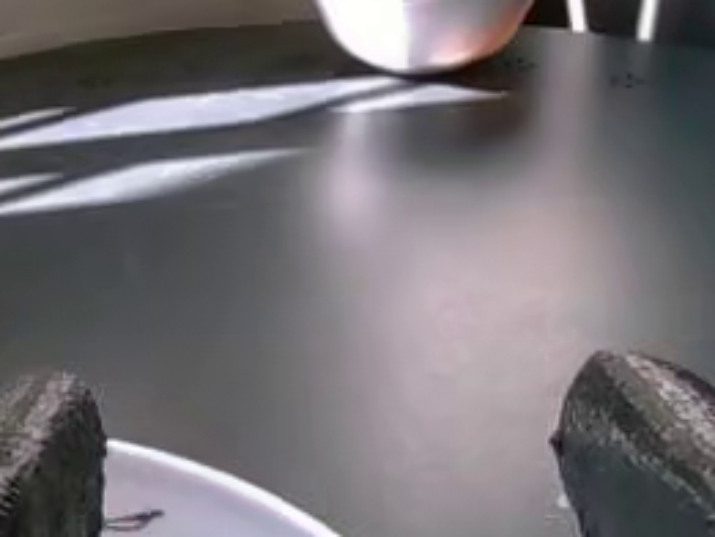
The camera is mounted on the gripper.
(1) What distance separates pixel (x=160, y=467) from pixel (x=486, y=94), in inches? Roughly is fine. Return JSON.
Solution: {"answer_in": 14}
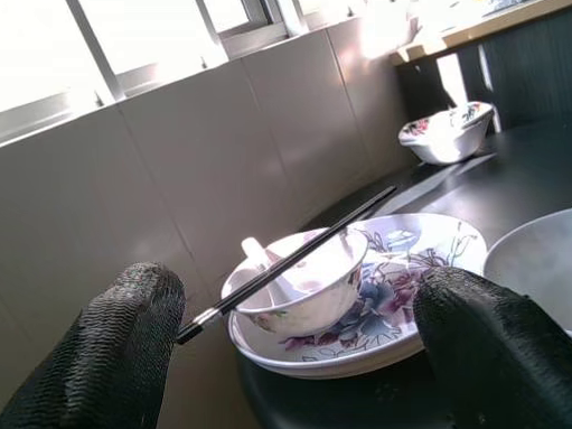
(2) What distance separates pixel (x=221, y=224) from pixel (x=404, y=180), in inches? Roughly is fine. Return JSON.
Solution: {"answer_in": 11}
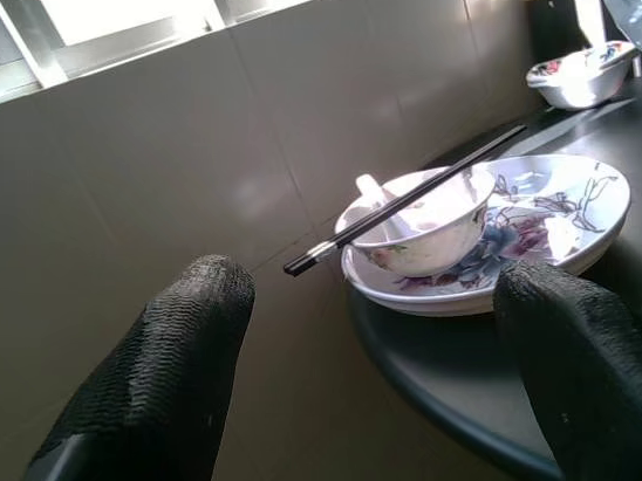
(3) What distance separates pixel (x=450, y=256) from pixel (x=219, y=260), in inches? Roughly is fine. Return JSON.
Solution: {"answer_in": 11}
